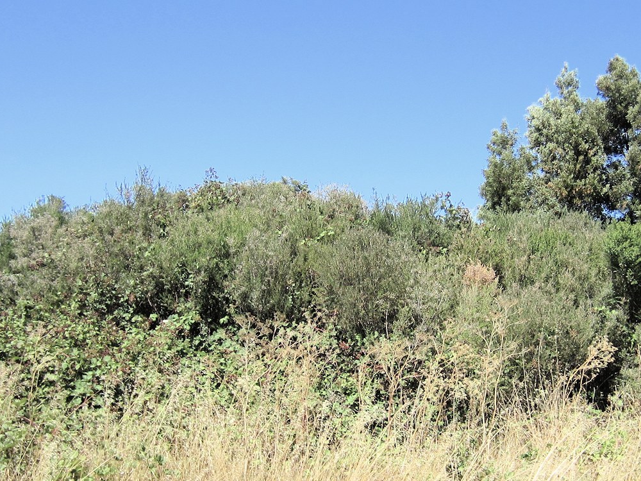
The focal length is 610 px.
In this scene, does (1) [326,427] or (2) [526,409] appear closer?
(1) [326,427]

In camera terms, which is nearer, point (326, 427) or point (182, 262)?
point (326, 427)

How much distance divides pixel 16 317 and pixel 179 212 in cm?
339

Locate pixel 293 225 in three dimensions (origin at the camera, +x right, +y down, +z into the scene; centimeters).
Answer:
(-38, -22, 924)

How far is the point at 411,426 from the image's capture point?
449 cm

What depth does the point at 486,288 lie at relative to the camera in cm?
756

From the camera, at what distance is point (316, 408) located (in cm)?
468

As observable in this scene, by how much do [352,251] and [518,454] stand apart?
154 inches

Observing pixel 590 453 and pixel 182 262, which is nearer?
pixel 590 453

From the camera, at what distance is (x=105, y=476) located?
3798mm

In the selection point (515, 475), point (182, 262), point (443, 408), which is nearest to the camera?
point (515, 475)

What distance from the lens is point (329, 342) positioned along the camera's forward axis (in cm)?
572

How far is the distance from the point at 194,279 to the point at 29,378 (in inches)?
109

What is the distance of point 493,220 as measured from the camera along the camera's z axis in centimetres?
1129

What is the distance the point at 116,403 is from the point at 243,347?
145 centimetres

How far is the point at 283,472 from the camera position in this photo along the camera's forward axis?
3785 mm

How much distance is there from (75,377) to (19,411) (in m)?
1.01

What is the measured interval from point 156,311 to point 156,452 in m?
4.39

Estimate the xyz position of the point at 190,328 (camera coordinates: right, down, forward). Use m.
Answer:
(-1.47, 1.01, 7.38)

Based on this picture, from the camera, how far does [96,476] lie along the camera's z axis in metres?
3.80

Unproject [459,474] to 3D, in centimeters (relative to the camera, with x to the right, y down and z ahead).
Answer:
(96, 162, 413)

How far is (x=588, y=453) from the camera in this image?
4209mm

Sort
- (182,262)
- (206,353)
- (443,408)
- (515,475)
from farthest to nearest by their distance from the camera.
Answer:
(182,262) → (206,353) → (443,408) → (515,475)
